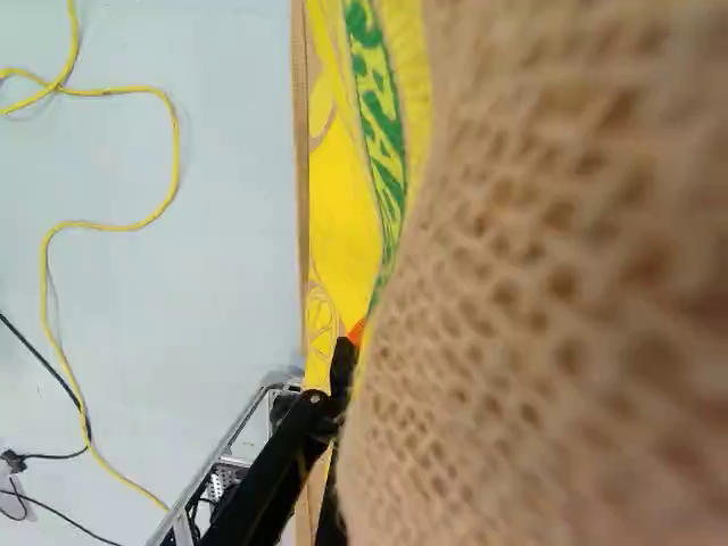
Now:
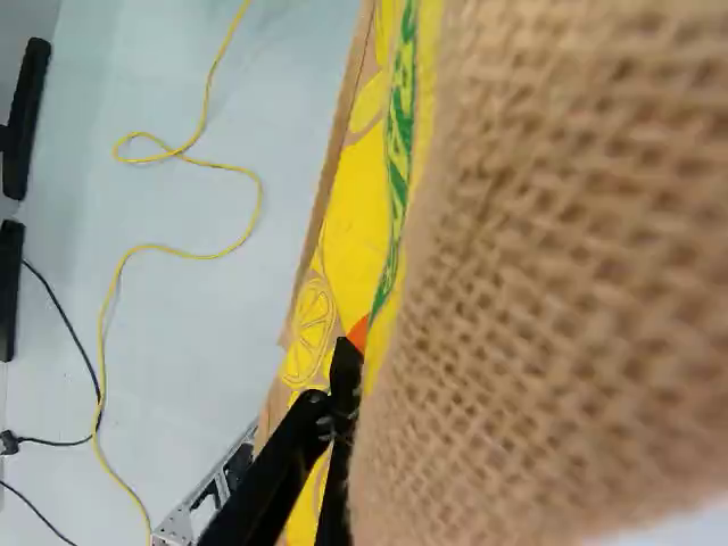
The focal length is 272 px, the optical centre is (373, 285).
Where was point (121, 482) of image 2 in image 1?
[133, 485]
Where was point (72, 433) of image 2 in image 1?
[68, 445]
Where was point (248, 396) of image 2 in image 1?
[236, 384]
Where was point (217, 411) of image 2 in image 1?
[207, 404]
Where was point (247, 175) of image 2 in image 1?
[151, 97]
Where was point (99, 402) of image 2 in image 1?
[81, 412]
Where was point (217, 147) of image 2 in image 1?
[102, 63]
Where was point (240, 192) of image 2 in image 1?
[149, 125]
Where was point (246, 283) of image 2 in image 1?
[194, 252]
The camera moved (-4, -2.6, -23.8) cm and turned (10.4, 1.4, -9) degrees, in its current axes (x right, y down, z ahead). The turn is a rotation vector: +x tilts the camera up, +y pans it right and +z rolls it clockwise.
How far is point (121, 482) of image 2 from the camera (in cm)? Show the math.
Same point in image 1: (133, 485)
Lens distortion: too large to triangulate
Depth by eye ≈ 113.3 cm
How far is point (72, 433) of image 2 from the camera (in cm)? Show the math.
Same point in image 1: (68, 445)
Lens distortion: too large to triangulate
Depth by eye ≈ 112.5 cm
